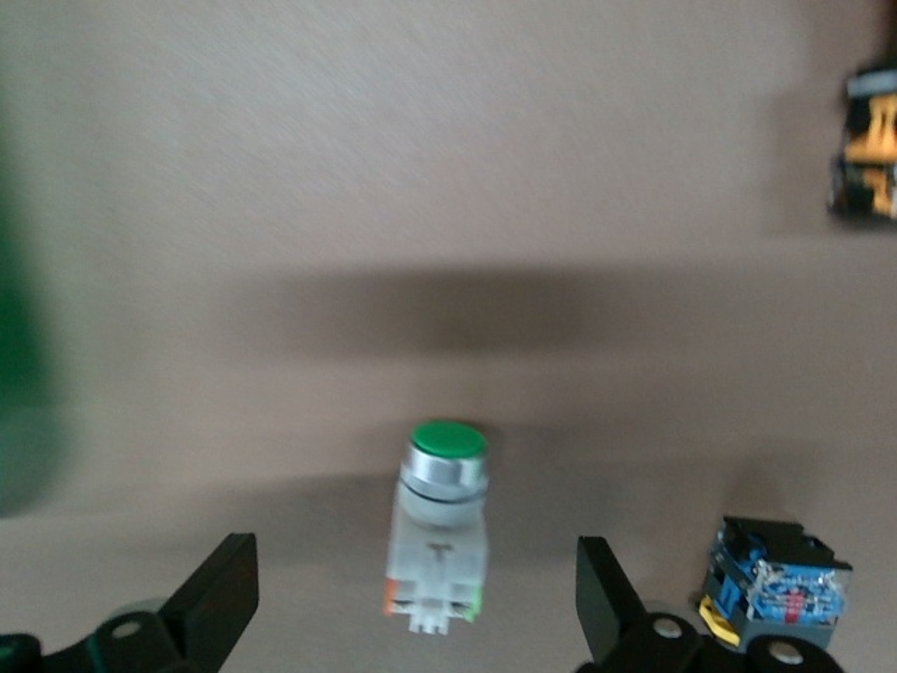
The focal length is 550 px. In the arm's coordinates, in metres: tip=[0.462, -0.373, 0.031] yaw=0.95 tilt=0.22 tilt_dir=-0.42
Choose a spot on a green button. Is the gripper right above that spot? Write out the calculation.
Green button: pixel (440, 541)
Going straight down, the gripper lands at: (419, 528)
Gap right in the picture ≈ 0.007 m
Gap up in the picture ≈ -0.004 m
Picture right, in the arm's axes = (cos(yaw), sin(yaw)) = (cos(0.95), sin(0.95)) = (0.582, 0.813)
Picture up, in the arm's axes = (-sin(yaw), cos(yaw)) = (-0.813, 0.582)
Move = gap right × picture right + gap up × picture up = 0.007 × (0.582, 0.813) + (-0.004) × (-0.813, 0.582) = (0.007, 0.003) m
Goal = tip + move = (0.462, -0.373) + (0.007, 0.003) = (0.469, -0.370) m
Length of the move = √(0.007² + 0.003²) = 0.008 m
Lined up (within 0.02 m)? 0.008 < 0.02, so yes
